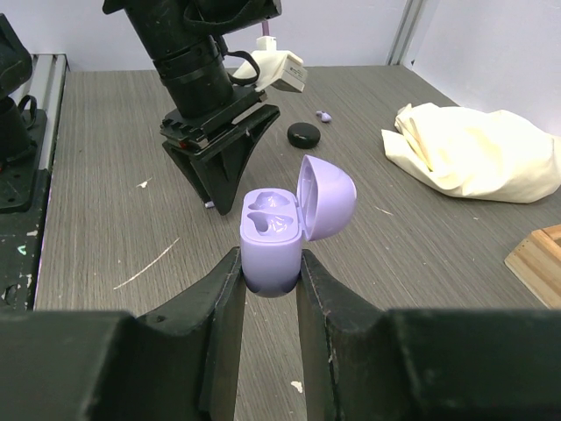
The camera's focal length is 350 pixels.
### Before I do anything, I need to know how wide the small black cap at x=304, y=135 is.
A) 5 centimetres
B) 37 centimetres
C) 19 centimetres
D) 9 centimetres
A)

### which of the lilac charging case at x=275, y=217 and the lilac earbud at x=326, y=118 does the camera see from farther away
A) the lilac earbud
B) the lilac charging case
A)

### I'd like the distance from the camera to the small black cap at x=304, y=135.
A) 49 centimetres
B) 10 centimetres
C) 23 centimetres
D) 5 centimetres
A)

